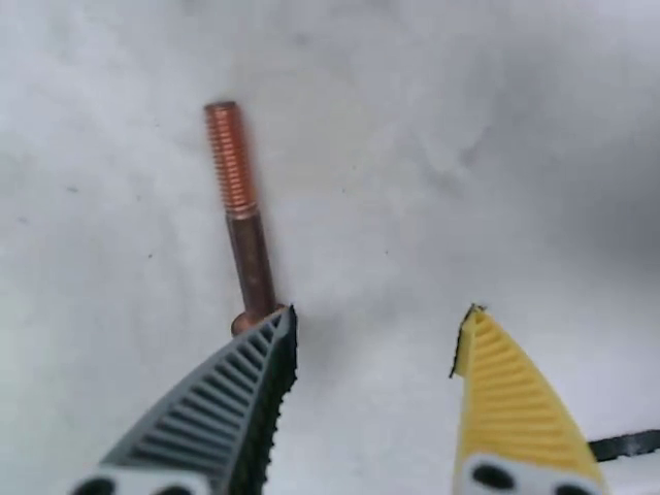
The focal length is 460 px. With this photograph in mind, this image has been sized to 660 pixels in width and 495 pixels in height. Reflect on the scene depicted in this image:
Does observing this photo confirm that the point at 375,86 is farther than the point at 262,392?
Yes

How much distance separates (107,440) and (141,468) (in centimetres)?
11.8

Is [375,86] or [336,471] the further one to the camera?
[336,471]

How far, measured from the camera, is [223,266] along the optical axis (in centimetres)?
14.5

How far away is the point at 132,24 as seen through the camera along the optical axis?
116 mm

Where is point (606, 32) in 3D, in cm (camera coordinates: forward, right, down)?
(12.0, 7.1, -5.6)

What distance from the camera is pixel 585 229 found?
5.68 inches

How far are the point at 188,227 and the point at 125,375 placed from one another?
63mm

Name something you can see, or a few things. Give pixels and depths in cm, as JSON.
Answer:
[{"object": "loose bolt", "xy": [239, 206], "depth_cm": 12.8}]

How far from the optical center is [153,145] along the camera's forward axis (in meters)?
0.129

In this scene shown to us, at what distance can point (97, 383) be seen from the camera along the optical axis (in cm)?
16.3

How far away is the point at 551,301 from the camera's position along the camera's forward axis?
0.155 m

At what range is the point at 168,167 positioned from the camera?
0.131m

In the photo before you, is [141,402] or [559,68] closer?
[559,68]

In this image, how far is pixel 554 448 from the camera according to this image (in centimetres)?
8.1

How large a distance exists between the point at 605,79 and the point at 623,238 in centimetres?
5.0

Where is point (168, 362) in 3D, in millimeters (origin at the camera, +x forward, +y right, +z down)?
(161, -56, 39)

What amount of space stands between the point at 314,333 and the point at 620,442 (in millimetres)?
131
